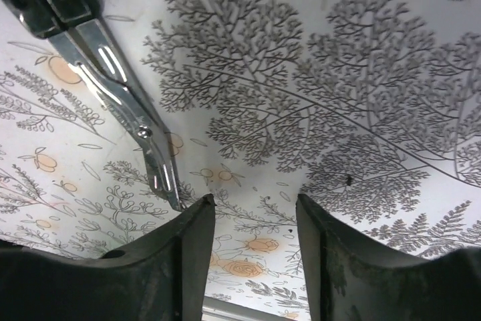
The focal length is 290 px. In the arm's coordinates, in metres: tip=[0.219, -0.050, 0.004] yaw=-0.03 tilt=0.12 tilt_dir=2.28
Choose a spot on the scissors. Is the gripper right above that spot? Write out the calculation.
Scissors: pixel (61, 21)
Where the gripper would land: (255, 195)
Offset right in the image ≈ -0.060 m
Offset up in the image ≈ 0.088 m
Image right, in the arm's axes = (cos(yaw), sin(yaw)) = (cos(-0.03), sin(-0.03)) = (1.000, -0.030)
Image up, in the arm's axes = (-sin(yaw), cos(yaw)) = (0.030, 1.000)
Move = offset right · image right + offset up · image up = -0.060 · (1.000, -0.030) + 0.088 · (0.030, 1.000) = (-0.057, 0.090) m
Goal = tip + move = (0.219, -0.050) + (-0.057, 0.090) = (0.162, 0.040) m
Distance to move = √((-0.057)² + 0.090²) = 0.107 m
Lined up (within 0.02 m)? 0.107 ≥ 0.02, so no
